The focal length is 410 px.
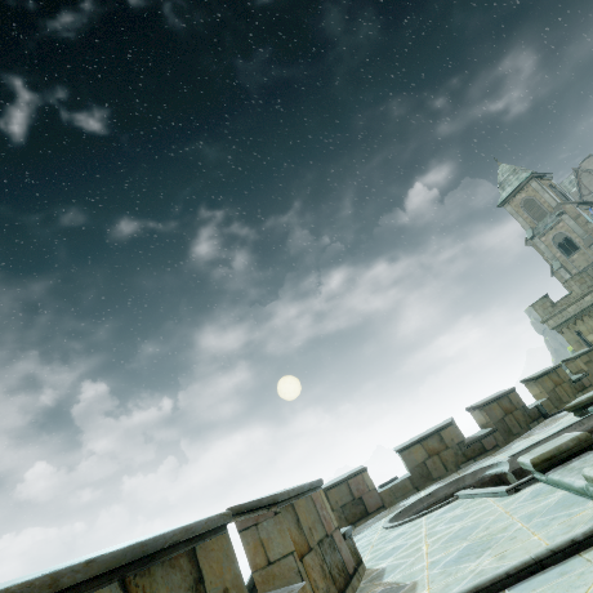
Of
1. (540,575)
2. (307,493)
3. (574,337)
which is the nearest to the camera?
(540,575)

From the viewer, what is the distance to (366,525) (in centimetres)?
1298

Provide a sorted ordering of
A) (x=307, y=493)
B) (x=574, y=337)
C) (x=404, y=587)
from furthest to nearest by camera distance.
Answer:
(x=574, y=337) → (x=307, y=493) → (x=404, y=587)

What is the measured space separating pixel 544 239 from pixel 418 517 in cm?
5086

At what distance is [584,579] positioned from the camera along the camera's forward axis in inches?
121

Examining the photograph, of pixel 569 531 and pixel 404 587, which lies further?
pixel 404 587

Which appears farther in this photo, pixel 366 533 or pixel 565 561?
pixel 366 533

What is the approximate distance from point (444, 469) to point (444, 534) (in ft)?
29.0

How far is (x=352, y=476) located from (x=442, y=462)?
3146 mm

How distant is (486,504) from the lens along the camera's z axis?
7.08 meters

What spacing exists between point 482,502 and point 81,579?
7.12 meters

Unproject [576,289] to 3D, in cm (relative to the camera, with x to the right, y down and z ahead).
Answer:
(1855, -58, 2797)

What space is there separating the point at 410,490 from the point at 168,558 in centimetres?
1358

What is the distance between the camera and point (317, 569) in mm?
5135

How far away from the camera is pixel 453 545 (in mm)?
5692

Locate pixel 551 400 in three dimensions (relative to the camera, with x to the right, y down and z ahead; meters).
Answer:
(9.98, 4.01, 16.84)

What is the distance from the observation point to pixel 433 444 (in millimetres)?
14964

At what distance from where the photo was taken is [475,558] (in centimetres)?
472

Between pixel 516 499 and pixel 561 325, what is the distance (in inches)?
1079

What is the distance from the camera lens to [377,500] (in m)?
14.5

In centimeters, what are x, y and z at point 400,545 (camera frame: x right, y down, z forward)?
(177, 426, 745)

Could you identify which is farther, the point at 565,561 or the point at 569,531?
the point at 569,531

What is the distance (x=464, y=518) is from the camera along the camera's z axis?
22.6 feet
